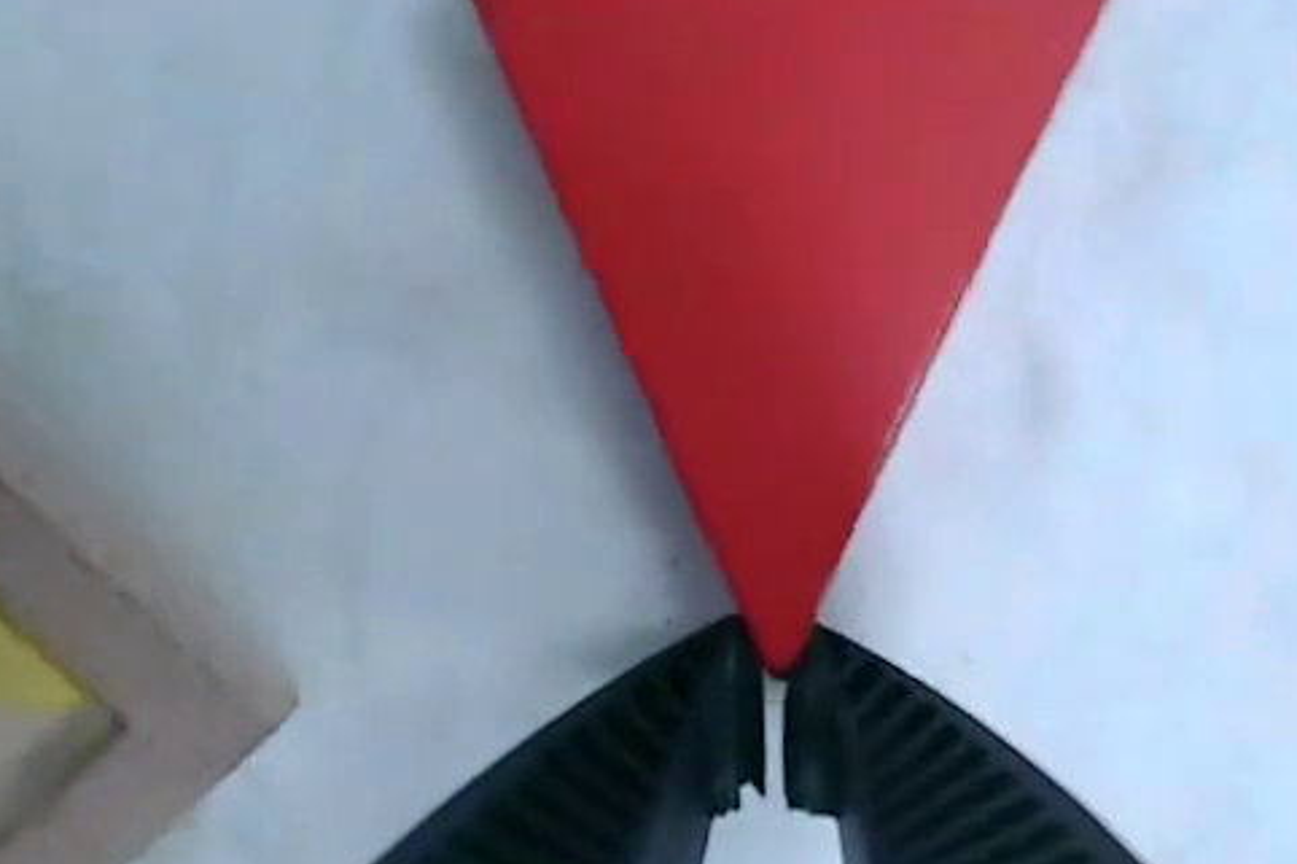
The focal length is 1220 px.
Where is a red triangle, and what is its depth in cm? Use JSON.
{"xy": [787, 55], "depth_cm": 10.2}
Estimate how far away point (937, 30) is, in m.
0.101
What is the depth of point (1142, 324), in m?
0.115
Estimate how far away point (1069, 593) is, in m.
0.122
